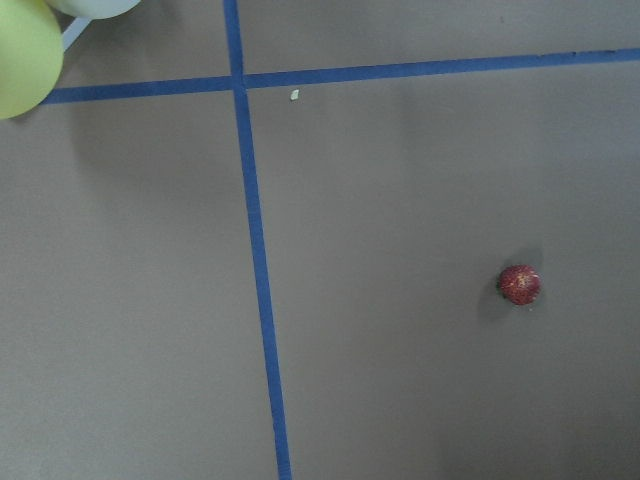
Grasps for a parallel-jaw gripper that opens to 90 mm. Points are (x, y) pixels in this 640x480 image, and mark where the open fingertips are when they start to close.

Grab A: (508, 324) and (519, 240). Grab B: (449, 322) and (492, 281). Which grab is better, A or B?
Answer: A

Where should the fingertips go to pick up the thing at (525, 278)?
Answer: [[492, 303], [531, 259]]

